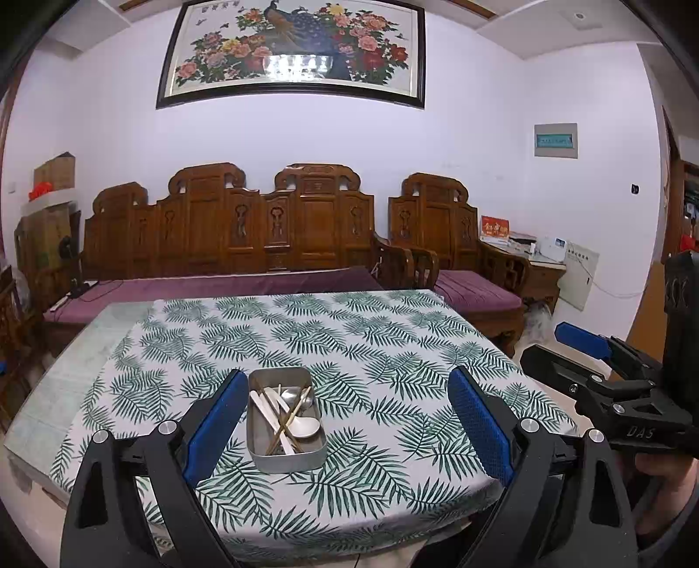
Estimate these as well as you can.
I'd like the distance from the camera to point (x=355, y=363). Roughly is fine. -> 63 cm
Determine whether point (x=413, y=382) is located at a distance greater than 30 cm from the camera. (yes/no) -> Yes
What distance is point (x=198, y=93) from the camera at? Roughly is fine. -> 114 cm
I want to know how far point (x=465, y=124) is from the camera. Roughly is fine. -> 157 cm
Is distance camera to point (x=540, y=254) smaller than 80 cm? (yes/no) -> No
